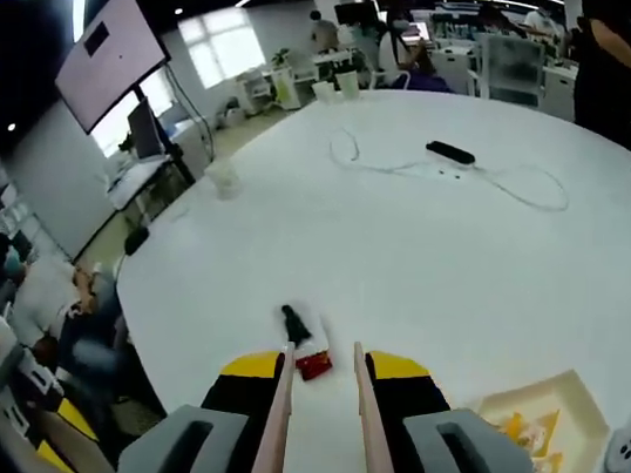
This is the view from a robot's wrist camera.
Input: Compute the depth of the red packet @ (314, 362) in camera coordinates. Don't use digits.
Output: Two hundred thirty-one millimetres
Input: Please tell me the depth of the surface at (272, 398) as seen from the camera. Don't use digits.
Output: Sixty-six millimetres
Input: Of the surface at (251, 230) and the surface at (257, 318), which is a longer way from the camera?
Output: The surface at (251, 230)
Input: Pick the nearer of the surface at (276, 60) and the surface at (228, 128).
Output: The surface at (276, 60)
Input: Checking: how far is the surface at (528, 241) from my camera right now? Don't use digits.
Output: Two hundred sixty-four millimetres
